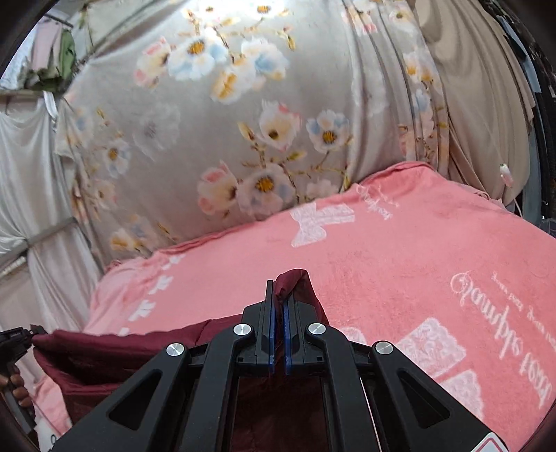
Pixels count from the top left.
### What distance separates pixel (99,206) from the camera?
About 73.2 centimetres.

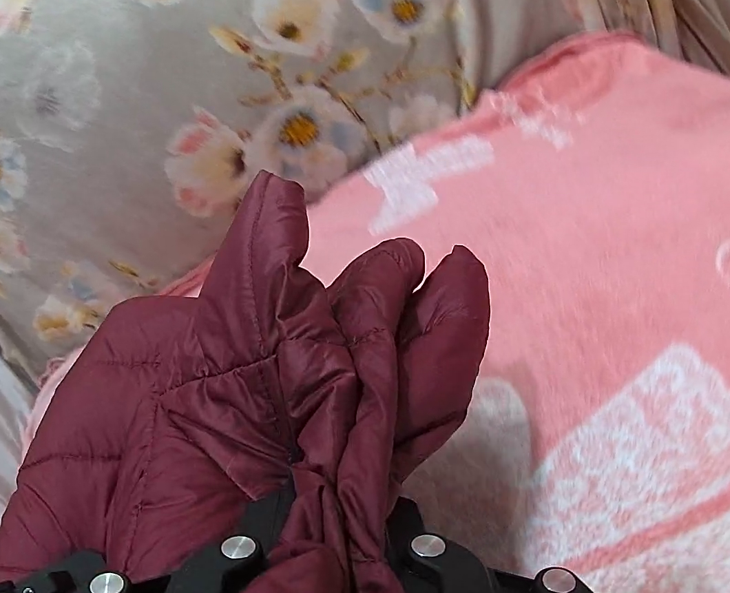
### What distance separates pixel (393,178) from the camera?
About 69.2 centimetres.

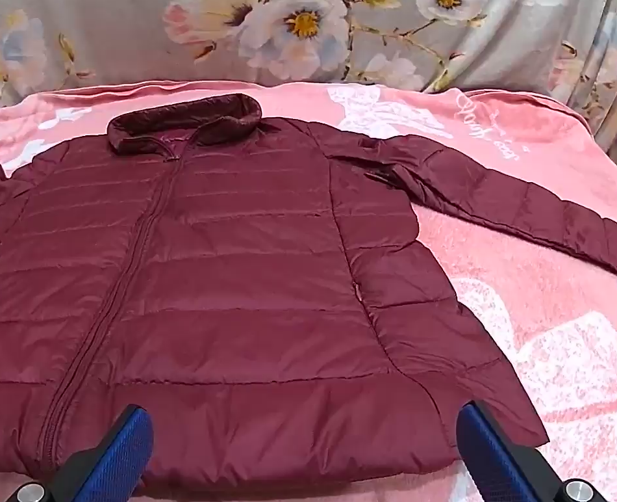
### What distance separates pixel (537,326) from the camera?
About 27.7 centimetres.

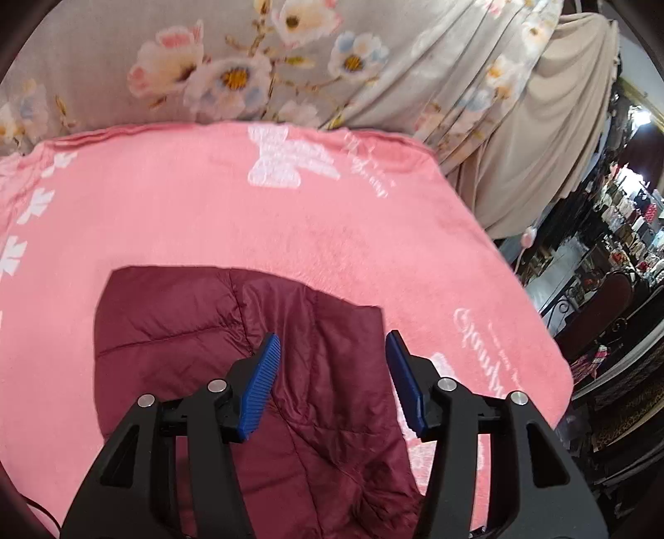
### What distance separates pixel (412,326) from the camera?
About 34.3 centimetres.

